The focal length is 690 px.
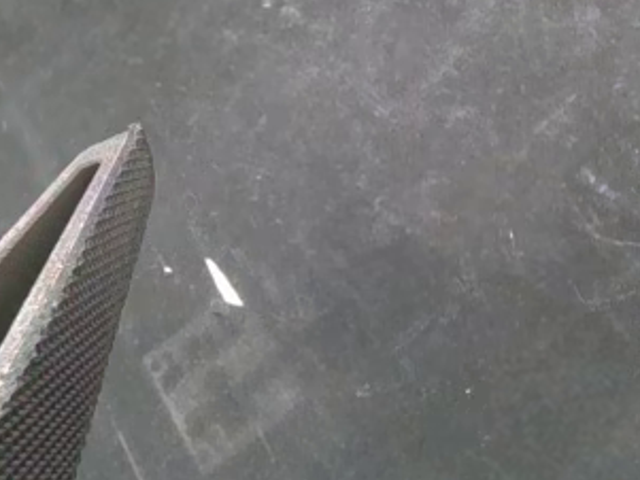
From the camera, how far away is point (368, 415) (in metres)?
0.23

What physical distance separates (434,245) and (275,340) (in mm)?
66

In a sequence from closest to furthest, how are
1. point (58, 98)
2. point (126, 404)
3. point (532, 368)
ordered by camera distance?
point (532, 368) < point (126, 404) < point (58, 98)

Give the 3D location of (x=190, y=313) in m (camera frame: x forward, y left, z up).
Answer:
(0.263, 0.048, -0.027)

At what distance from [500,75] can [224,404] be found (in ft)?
0.50

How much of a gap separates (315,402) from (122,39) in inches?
6.97

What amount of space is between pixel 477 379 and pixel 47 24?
24.6 cm

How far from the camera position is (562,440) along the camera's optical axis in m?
0.21

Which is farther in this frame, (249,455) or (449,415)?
(249,455)

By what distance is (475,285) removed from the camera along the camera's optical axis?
0.23m

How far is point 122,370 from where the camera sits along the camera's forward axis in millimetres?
268

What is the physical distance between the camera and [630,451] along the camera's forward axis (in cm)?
20.4

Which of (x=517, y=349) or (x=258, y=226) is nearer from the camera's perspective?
(x=517, y=349)

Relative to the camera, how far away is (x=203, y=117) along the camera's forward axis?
27.8cm

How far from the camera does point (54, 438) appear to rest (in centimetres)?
8.5

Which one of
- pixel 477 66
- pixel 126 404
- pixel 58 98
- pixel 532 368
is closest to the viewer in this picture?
pixel 532 368

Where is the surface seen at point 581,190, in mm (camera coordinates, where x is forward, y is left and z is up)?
(222, -86, 16)

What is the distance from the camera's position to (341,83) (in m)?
0.26

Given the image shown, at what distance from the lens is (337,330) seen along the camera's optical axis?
0.793 ft

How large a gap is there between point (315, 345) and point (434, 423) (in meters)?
0.05

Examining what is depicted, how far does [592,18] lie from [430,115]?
6.5cm

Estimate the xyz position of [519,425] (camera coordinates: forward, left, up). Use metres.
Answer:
(0.216, -0.062, -0.057)

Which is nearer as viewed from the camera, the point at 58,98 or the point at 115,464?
the point at 115,464
